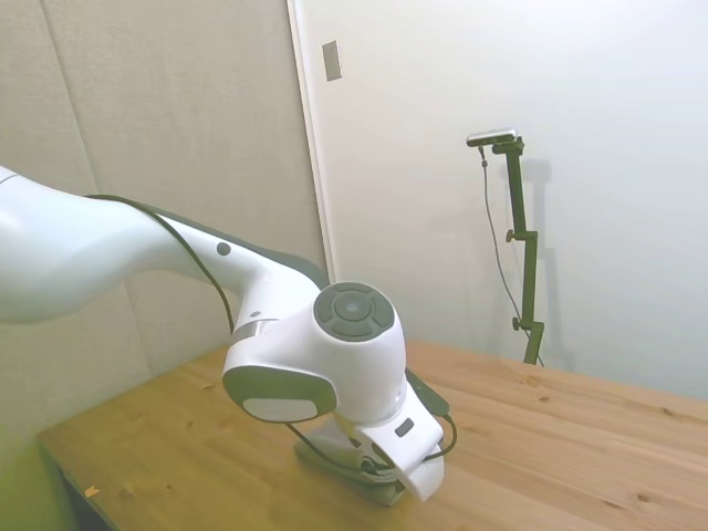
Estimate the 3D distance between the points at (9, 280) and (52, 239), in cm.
3.8
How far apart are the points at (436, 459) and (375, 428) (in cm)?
7.8
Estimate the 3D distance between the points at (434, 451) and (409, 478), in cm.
3.7
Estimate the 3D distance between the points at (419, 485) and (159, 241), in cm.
35.8
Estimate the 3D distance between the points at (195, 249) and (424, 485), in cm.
34.1
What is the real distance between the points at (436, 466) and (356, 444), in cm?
19.7
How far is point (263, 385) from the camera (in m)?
0.387
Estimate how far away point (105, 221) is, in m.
0.357
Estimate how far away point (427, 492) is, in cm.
47.5
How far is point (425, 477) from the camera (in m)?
0.457
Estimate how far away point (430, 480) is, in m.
0.466
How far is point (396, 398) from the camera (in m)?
0.442
